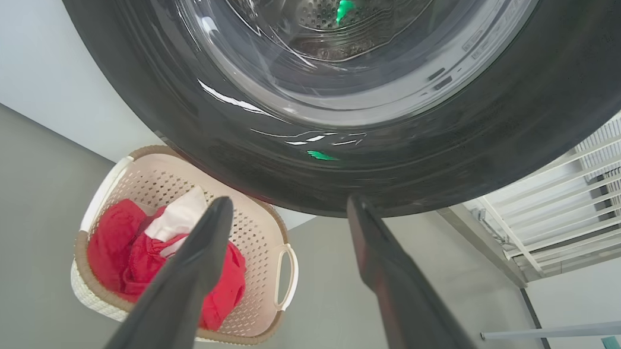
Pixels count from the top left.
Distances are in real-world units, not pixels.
Query: How far is pixel (133, 231) to pixel (564, 176)? Spell it out.
Result: Two hundred four centimetres
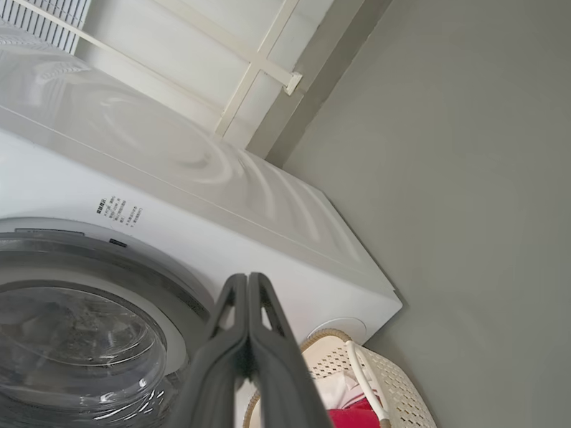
Query: How far is pixel (380, 263) to pixel (264, 123)? Spell it out.
Result: Eighty-three centimetres
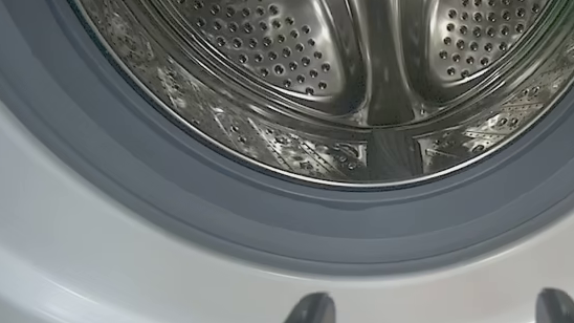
Query: How far is pixel (72, 130) to pixel (546, 257)? Spell it out.
Result: Twenty-five centimetres
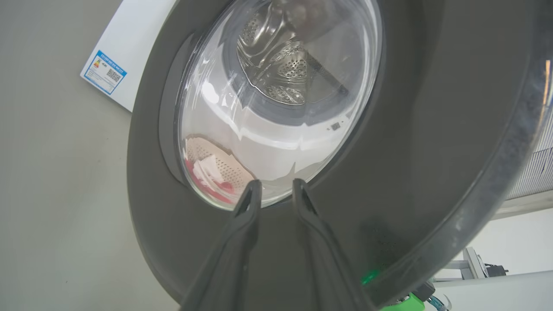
Query: How far is pixel (73, 39) to pixel (56, 75)? Spell it out.
Result: Thirteen centimetres
